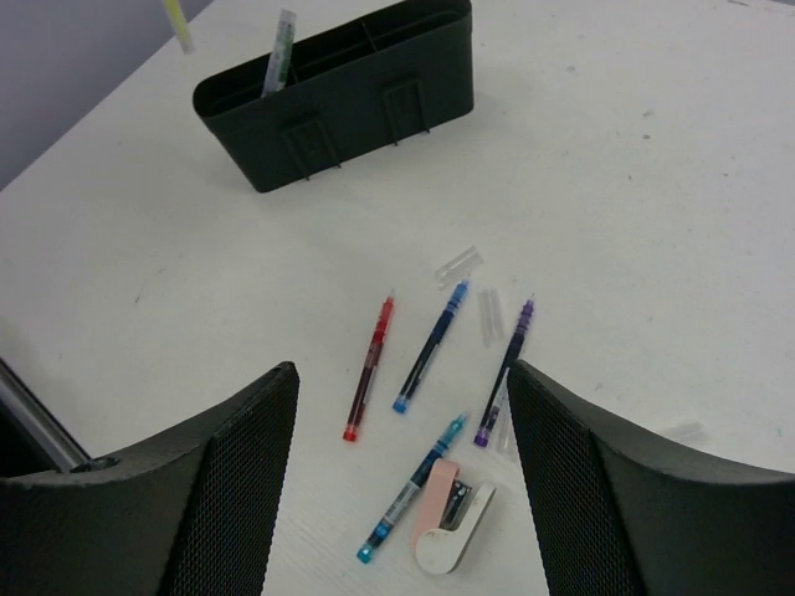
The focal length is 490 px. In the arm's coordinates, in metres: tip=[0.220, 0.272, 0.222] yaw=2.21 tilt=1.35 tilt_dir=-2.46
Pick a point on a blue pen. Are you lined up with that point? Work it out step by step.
Blue pen: at (401, 404)
Where the gripper would land if it went straight down: (463, 469)
Gap right in the image ≈ -0.042 m
Gap up in the image ≈ 0.045 m
Image right, in the arm's axes = (cos(yaw), sin(yaw)) = (cos(2.21), sin(2.21)) = (-0.597, 0.803)
Image up, in the arm's axes = (-sin(yaw), cos(yaw)) = (-0.803, -0.597)
Move = gap right * image right + gap up * image up = -0.042 * (-0.597, 0.803) + 0.045 * (-0.803, -0.597) = (-0.011, -0.061) m
Target = tip + move = (0.220, 0.272) + (-0.011, -0.061) = (0.209, 0.211) m
Length of the move = sqrt((-0.011)^2 + (-0.061)^2) = 0.062 m
Lined up (within 0.02 m)? 0.062 >= 0.02, so no
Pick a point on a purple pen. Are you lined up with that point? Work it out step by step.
Purple pen: at (517, 340)
Where the gripper would land if it went straight down: (463, 469)
Gap right in the image ≈ 0.044 m
Gap up in the image ≈ 0.089 m
Image right, in the arm's axes = (cos(yaw), sin(yaw)) = (cos(2.21), sin(2.21)) = (-0.597, 0.803)
Image up, in the arm's axes = (-sin(yaw), cos(yaw)) = (-0.803, -0.597)
Move = gap right * image right + gap up * image up = 0.044 * (-0.597, 0.803) + 0.089 * (-0.803, -0.597) = (-0.098, -0.018) m
Target = tip + move = (0.220, 0.272) + (-0.098, -0.018) = (0.122, 0.254) m
Length of the move = sqrt((-0.098)^2 + (-0.018)^2) = 0.100 m
Lined up (within 0.02 m)? 0.100 >= 0.02, so no
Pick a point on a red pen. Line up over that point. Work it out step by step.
Red pen: at (379, 335)
Where the gripper would land if it went straight down: (463, 469)
Gap right in the image ≈ -0.060 m
Gap up in the image ≈ 0.100 m
Image right, in the arm's axes = (cos(yaw), sin(yaw)) = (cos(2.21), sin(2.21)) = (-0.597, 0.803)
Image up, in the arm's axes = (-sin(yaw), cos(yaw)) = (-0.803, -0.597)
Move = gap right * image right + gap up * image up = -0.060 * (-0.597, 0.803) + 0.100 * (-0.803, -0.597) = (-0.044, -0.108) m
Target = tip + move = (0.220, 0.272) + (-0.044, -0.108) = (0.176, 0.164) m
Length of the move = sqrt((-0.044)^2 + (-0.108)^2) = 0.117 m
Lined up to begin with (within 0.02 m)? 0.117 >= 0.02, so no
